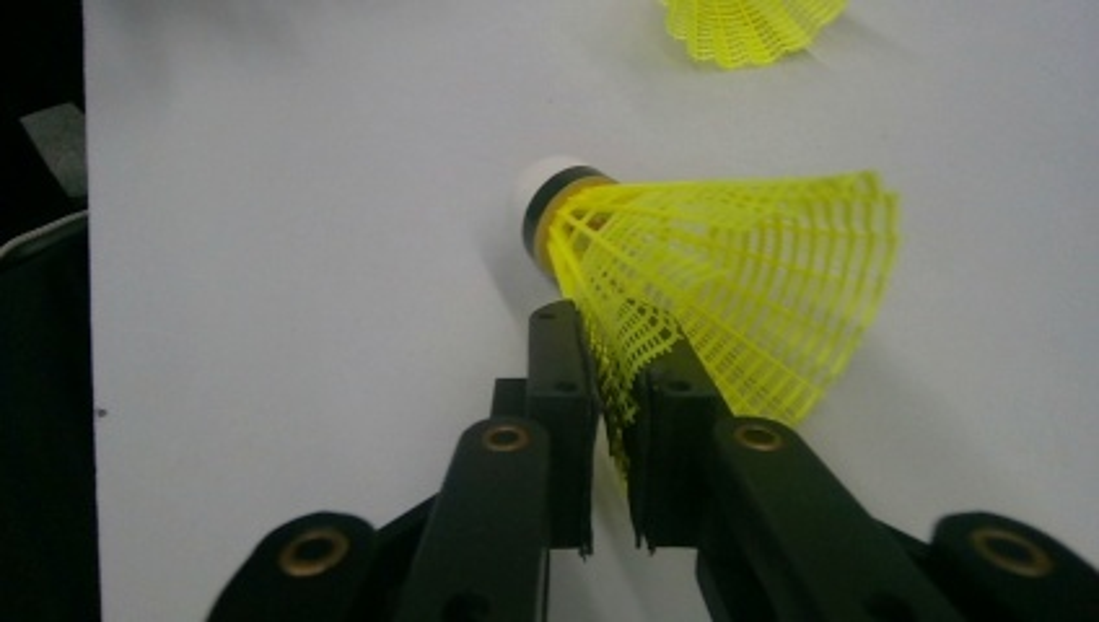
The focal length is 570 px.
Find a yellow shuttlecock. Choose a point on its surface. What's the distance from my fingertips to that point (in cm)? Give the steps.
Where the fingertips would meet: at (593, 343), depth ~ 11.2 cm
Yellow shuttlecock: at (737, 32), depth ~ 18.7 cm
Ahead = object depth - fingertip depth = 18.7 - 11.2 = 7.5 cm
Right of the fingertips ~ 5.4 cm
Down from the fingertips ~ -10.0 cm
Total distance = sqrt(ahead**2 + right**2 + down**2) = sqrt(7.5**2 + 5.4**2 + (-10.0)**2) = 13.6 cm
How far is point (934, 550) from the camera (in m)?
0.056
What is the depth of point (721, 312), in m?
0.121
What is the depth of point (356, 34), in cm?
20.8
